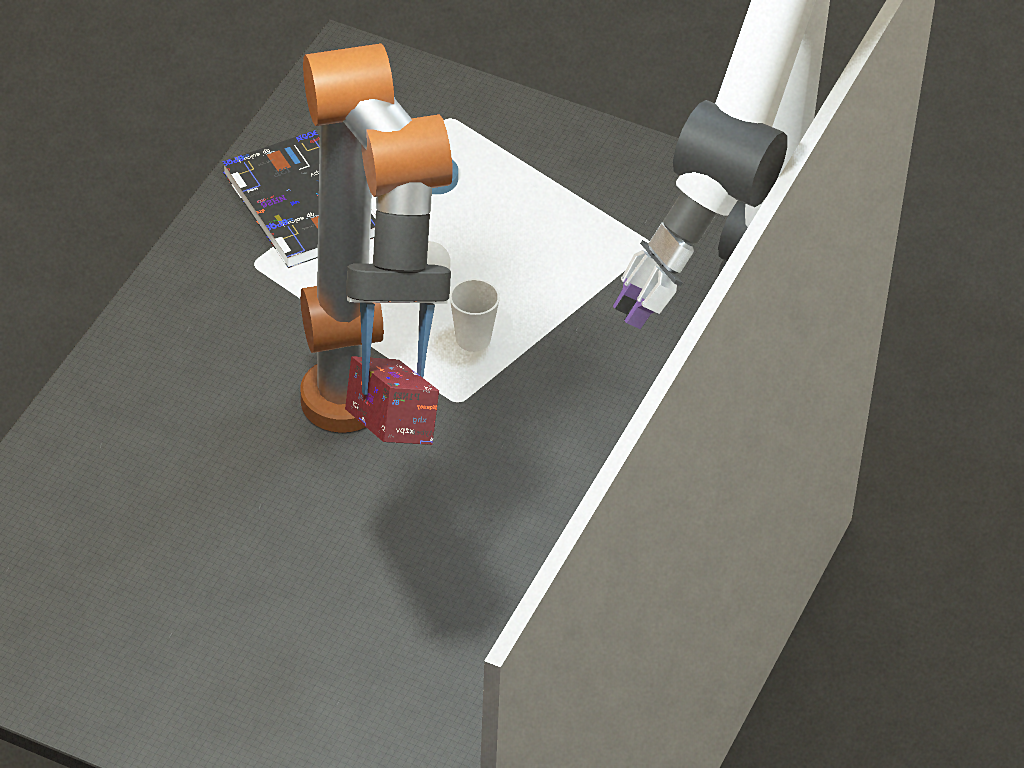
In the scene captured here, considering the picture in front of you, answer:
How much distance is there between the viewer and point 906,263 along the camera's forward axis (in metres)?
6.00

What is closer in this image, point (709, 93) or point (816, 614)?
point (816, 614)

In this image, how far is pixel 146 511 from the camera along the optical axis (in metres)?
4.61

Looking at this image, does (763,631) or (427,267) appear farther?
(763,631)

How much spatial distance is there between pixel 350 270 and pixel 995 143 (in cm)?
228.6

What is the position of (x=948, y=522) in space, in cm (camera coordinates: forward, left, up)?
(559.5, -72.8, -23.1)

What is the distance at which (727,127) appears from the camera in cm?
430.1

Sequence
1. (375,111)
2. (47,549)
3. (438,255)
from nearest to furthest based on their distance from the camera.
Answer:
(375,111), (47,549), (438,255)

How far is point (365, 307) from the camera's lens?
425.6cm

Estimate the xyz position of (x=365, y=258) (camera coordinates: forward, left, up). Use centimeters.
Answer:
(449.5, 19.6, 16.8)

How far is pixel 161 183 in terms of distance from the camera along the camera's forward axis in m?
6.09

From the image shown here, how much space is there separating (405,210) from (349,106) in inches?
5.82

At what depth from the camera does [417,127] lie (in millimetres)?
4211

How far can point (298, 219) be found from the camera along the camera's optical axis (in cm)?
497.1

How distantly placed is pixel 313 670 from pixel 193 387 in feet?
1.76

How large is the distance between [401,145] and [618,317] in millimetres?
777

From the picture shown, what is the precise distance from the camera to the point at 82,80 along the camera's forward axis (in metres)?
6.27
